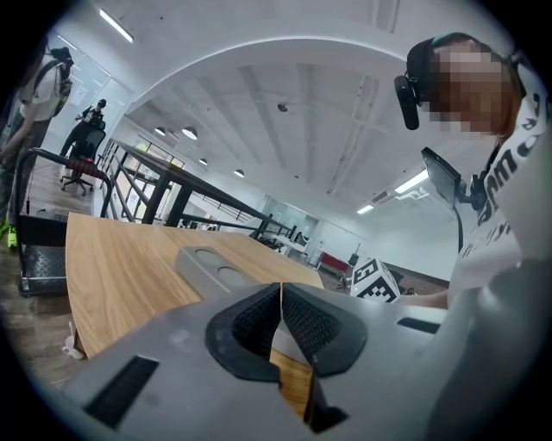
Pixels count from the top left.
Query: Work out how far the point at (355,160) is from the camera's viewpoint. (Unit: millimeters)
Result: 3182 mm
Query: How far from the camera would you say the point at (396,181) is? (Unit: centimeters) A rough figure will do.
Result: 281 cm
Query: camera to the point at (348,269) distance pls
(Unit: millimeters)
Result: 4699 mm
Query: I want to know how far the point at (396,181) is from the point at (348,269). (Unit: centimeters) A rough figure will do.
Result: 363 cm
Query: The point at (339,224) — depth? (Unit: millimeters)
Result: 5344 mm
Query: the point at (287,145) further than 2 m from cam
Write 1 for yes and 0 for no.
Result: 1
